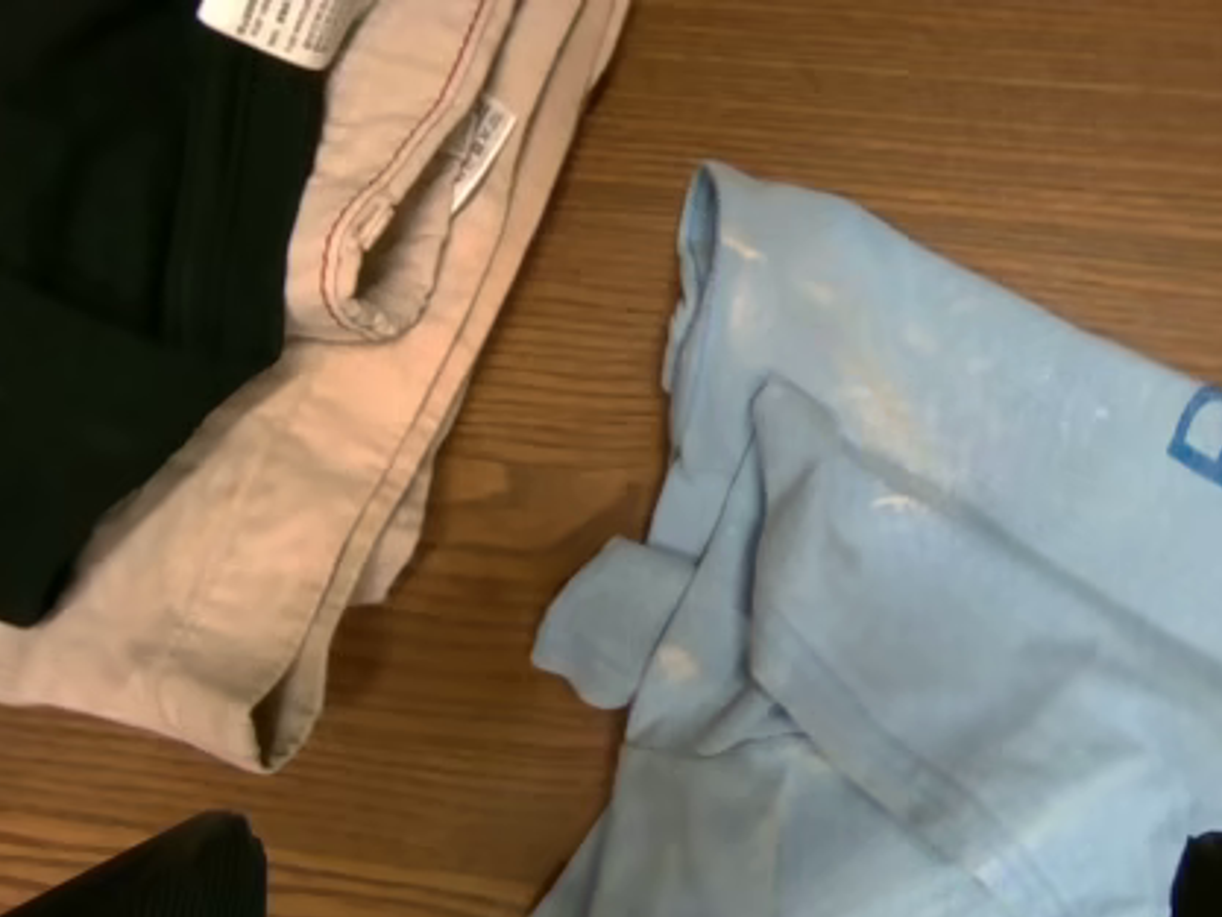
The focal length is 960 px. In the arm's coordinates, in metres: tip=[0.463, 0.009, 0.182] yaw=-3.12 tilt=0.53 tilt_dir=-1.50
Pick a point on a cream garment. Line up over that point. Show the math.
Cream garment: pixel (177, 648)
Spot straight below the gripper: (739, 689)
Offset right in the picture: about -0.131 m
Offset up in the picture: about 0.014 m
Picture right, in the arm's axes = (cos(yaw), sin(yaw)) = (cos(-3.12), sin(-3.12)) = (-1.000, -0.022)
Picture up, in the arm's axes = (-sin(yaw), cos(yaw)) = (0.022, -1.000)
Move = offset right * picture right + offset up * picture up = -0.131 * (-1.000, -0.022) + 0.014 * (0.022, -1.000) = (0.131, -0.011) m
New position = tip + move = (0.463, 0.009) + (0.131, -0.011) = (0.594, -0.002) m
Distance to move = sqrt(0.131^2 + (-0.011)^2) = 0.131 m
Lined up before moving (within 0.02 m)? 0.131 >= 0.02, so no
